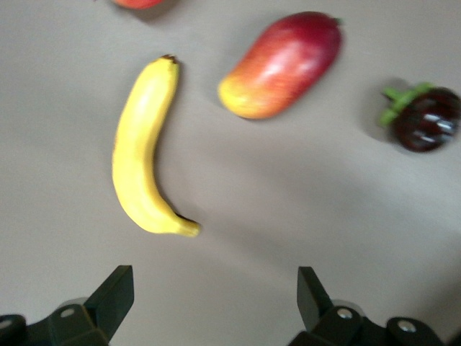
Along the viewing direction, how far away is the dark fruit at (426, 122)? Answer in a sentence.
The distance from the camera to the dark fruit at (426, 122) is 9.7in.
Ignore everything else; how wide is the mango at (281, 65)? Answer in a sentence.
In reality, the mango at (281, 65) is 2.5in wide.
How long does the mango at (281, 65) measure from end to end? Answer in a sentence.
Lengthwise, the mango at (281, 65) comes in at around 4.5in.
